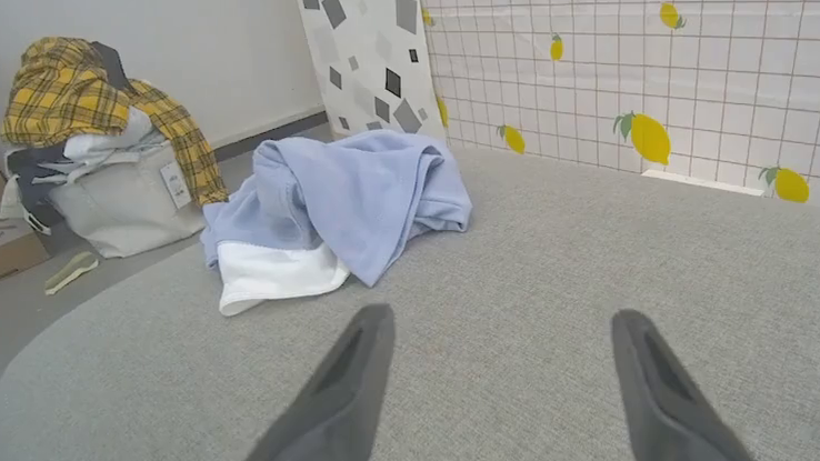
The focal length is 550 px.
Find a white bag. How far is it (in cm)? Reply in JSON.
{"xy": [119, 209], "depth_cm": 137.2}
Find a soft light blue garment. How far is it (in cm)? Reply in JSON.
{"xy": [356, 192], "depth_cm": 41.5}
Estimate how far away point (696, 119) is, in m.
0.952
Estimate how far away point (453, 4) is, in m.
1.194
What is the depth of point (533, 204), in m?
0.464
